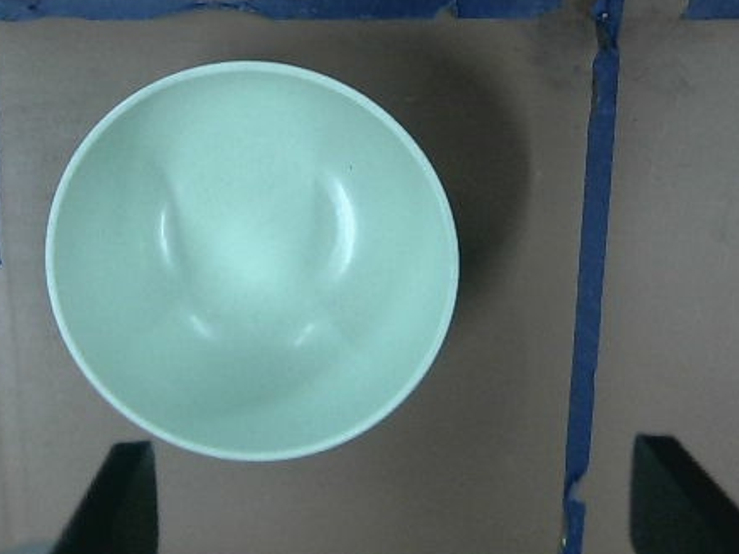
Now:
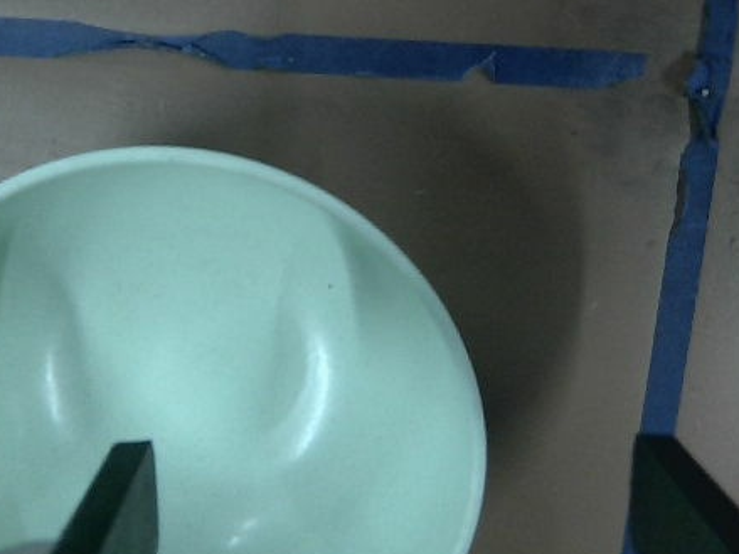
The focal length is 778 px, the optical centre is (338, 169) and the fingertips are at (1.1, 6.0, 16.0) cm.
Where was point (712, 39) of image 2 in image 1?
out of view
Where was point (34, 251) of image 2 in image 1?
[148, 150]
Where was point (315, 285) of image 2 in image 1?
[340, 167]
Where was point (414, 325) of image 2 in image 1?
[410, 187]
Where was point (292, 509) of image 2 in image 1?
[333, 324]
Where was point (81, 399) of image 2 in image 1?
[181, 260]
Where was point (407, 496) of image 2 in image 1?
[409, 302]
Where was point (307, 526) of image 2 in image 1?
[343, 335]
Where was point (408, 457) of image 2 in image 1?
[409, 277]
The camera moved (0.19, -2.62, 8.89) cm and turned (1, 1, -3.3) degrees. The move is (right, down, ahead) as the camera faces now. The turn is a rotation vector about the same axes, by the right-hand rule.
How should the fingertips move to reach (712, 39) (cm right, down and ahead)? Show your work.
Same point in image 1: out of view, so can't triangulate
Depth ≈ 20.1 cm
Right of the camera = (x - centre x) * depth / focal length = (712 - 338) * 20.1 / 778 = 9.7 cm
Down from the camera = (y - centre y) * depth / focal length = (39 - 169) * 20.1 / 778 = -3.4 cm
Offset = (right, down, depth) - fingertips = (9.7, -3.4, 20.1) - (1.1, 6.0, 16.0) = (8.6, -9.4, 4.1) cm
Between the fingers? no
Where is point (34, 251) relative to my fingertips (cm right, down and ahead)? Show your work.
Same point in image 1: (148, 150)
Lens distortion: small
With the camera's turn undone = (148, 150) rotated by (-1, -1, 3.3) degrees = (135, 152)
Disparity in x = 135 - 34 = 101 px
Pixels from centre = 135 - 338 = -203 px
Depth = (focal length * move right - pixels from centre * move ahead) / disparity = (778 * 0.19 - (-203) * 8.89) / 101 = (147.82 - (-1804.67)) / 101 = 1952.49 / 101 = 19.3 cm
Right of the camera = (x - centre x) * depth / focal length = (34 - 338) * 19.3 / 778 = -7.5 cm
Down from the camera = (y - centre y) * depth / focal length = (251 - 169) * 19.3 / 778 = 2.0 cm
Offset = (right, down, depth) - fingertips = (-7.5, 2.0, 19.3) - (1.1, 6.0, 16.0) = (-8.6, -4.0, 3.3) cm
Between the fingers? no
